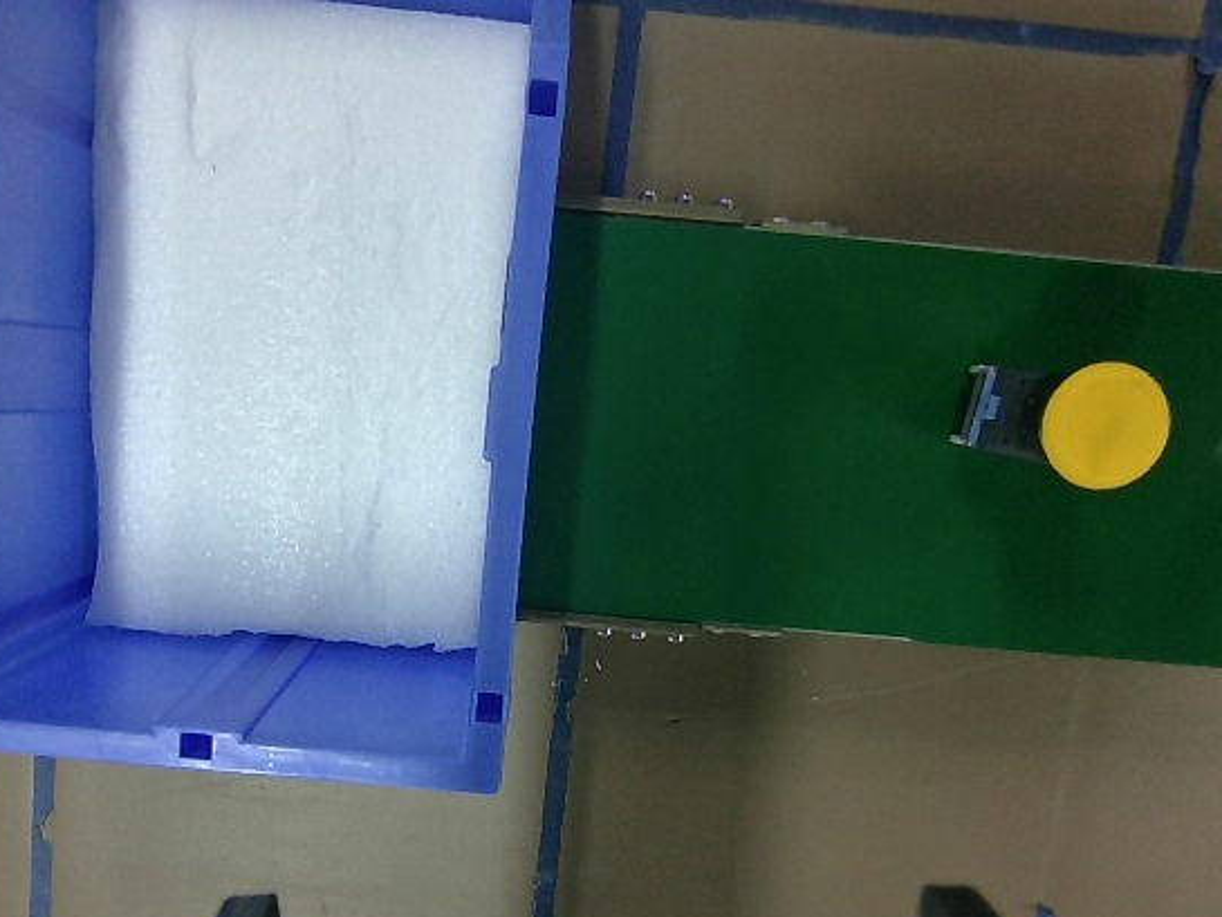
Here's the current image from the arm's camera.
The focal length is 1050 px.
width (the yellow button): 3.9 centimetres
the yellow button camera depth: 32.9 centimetres
